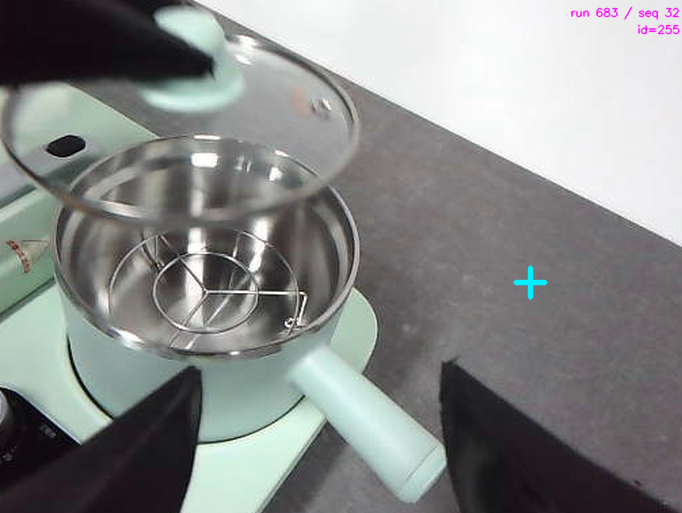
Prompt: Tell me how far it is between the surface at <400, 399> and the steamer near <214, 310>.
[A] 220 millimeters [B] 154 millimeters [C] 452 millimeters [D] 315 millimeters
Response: [B]

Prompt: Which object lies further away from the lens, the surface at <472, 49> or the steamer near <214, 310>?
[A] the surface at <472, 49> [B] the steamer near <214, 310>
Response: [A]

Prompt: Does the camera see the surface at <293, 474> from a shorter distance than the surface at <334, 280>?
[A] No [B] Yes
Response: [A]

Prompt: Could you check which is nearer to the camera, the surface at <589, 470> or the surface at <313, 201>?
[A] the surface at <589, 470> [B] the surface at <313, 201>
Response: [A]

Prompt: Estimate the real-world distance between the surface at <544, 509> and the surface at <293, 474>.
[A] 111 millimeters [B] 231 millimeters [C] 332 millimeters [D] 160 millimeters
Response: [C]

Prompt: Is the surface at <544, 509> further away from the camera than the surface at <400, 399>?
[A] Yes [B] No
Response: [B]

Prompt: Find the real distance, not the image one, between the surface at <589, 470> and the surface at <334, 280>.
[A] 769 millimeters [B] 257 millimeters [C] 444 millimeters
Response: [B]

